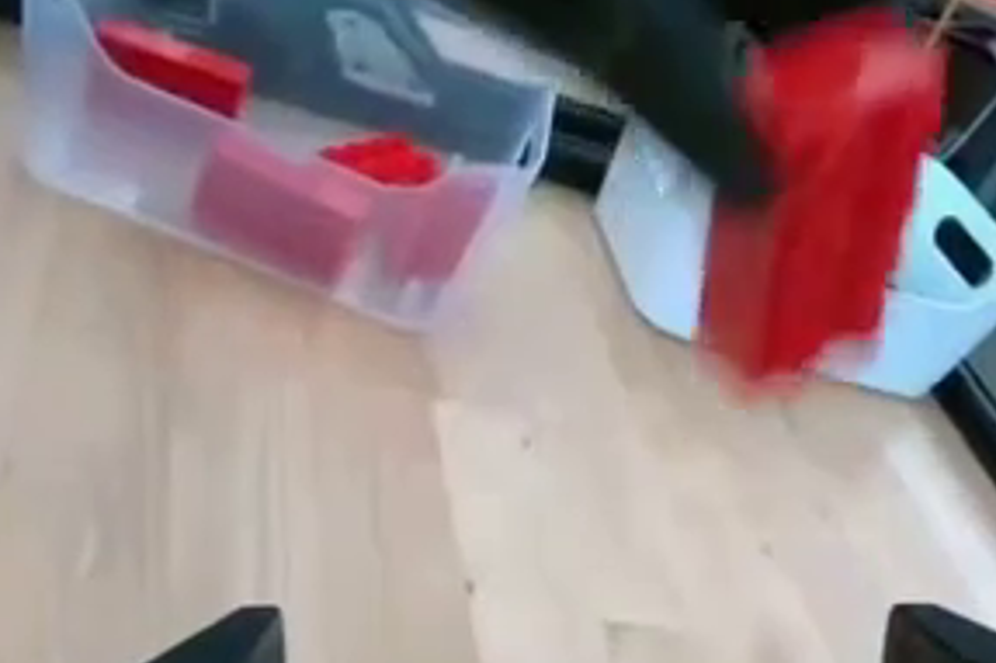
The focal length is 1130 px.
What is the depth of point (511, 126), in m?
0.53
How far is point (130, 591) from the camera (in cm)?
29.0
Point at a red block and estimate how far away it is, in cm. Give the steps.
Position in the image: (279, 206)
Opposite edges: (203, 177), (355, 238)
Span in the image = sqrt((355 - 203)**2 + (238 - 177)**2) = 164 px
Actual span ~ 5.6 cm
Distance from the camera = focal length * actual span / span in the image = 1130 * 5.6 / 164 = 38.6 cm
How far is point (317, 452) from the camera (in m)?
0.36
